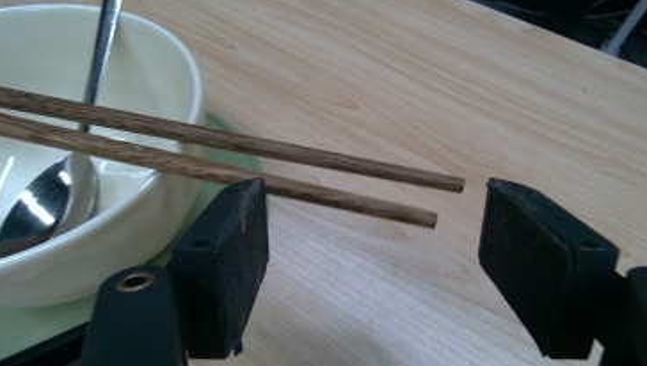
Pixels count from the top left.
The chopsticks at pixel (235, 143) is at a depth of 105 mm.
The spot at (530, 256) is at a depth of 80 mm.
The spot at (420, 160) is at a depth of 212 mm.
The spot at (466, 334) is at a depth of 155 mm.
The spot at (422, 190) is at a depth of 199 mm.
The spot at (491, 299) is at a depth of 164 mm.
